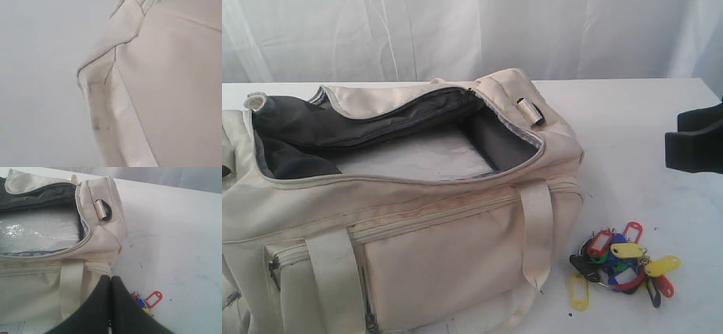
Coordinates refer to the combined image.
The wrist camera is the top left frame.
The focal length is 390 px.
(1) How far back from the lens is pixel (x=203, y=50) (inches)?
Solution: 9.0 in
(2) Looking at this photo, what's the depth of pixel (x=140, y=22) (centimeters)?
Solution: 29.3 cm
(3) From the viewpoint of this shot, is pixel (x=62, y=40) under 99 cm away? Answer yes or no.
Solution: yes
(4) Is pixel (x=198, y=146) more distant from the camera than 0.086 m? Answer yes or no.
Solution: yes
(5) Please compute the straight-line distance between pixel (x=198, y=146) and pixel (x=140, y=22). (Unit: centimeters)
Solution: 12.0 cm
